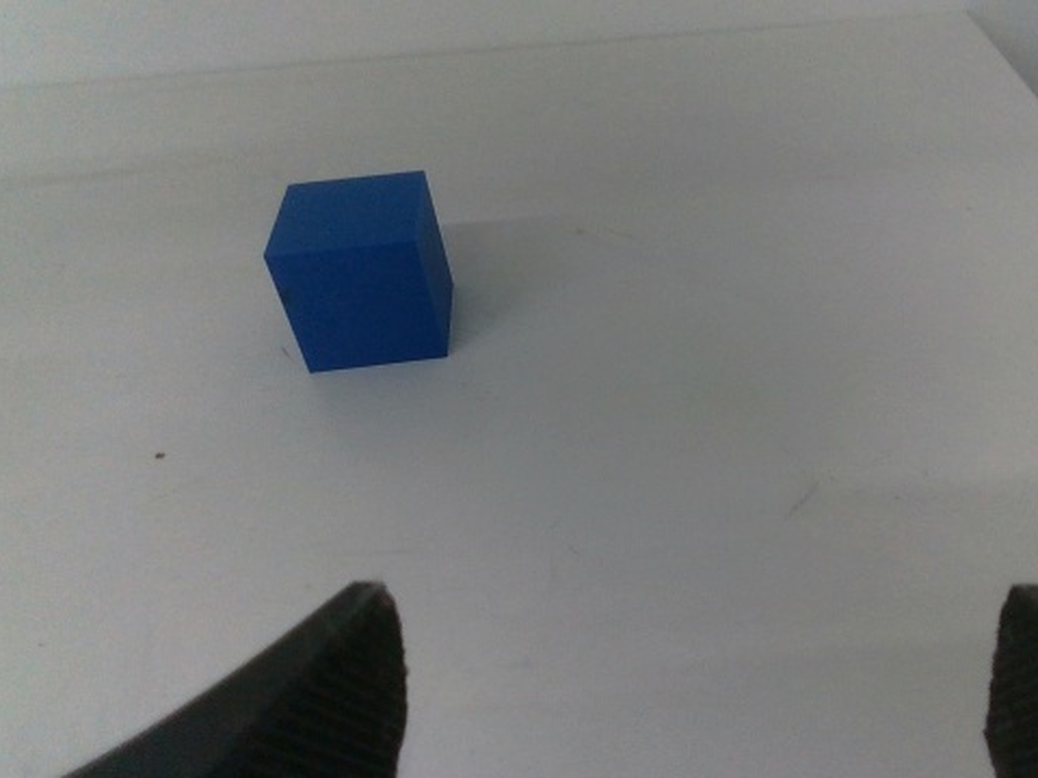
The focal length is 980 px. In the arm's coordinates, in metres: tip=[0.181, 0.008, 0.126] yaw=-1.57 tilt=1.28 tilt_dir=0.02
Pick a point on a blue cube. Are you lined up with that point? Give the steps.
Blue cube: pixel (353, 256)
Where the gripper would land if lowered vertically: below the image
Error right in the image ≈ -0.114 m
Error up in the image ≈ 0.220 m
Image right, in the arm's axes = (cos(yaw), sin(yaw)) = (cos(-1.57), sin(-1.57)) = (0.001, -1.000)
Image up, in the arm's axes = (-sin(yaw), cos(yaw)) = (1.000, 0.001)
Move = error right × image right + error up × image up = -0.114 × (0.001, -1.000) + 0.220 × (1.000, 0.001) = (0.220, 0.114) m
Goal = tip + move = (0.181, 0.008) + (0.220, 0.114) = (0.401, 0.122) m
Distance to move = √(0.220² + 0.114²) = 0.248 m
Lined up (within 0.02 m)? 0.248 ≥ 0.02, so no
